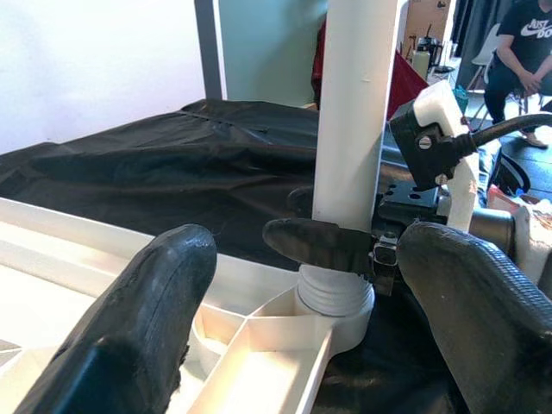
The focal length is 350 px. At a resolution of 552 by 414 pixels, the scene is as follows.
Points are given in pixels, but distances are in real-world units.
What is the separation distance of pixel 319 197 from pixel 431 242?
4.84 inches

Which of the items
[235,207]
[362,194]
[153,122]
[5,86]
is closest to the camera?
[362,194]

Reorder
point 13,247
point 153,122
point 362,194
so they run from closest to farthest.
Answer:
point 362,194 → point 13,247 → point 153,122

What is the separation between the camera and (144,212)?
364mm

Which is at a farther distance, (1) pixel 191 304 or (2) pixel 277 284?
(2) pixel 277 284

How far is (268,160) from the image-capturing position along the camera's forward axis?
44.4 cm

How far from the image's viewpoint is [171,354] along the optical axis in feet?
0.225

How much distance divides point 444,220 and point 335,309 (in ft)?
0.259

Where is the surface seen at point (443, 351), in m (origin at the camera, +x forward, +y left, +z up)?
(0.083, -0.038, -0.033)

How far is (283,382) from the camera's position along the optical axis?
0.196 m

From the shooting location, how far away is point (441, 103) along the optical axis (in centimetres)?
16.0

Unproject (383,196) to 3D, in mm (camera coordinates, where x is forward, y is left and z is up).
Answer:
(207, -59, 8)

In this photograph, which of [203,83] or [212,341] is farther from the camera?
[203,83]

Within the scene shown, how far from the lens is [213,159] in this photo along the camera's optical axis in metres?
0.436

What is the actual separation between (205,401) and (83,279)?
0.451 feet

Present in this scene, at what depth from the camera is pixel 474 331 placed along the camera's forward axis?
0.069m

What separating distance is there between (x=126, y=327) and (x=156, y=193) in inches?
13.87

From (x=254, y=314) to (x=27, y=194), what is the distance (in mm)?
320

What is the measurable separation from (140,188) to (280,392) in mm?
283

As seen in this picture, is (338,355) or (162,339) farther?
(338,355)

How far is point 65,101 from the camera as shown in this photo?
1.945 feet

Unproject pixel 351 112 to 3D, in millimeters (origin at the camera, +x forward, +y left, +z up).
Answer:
(180, -36, 49)

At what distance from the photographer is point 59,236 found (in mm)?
303
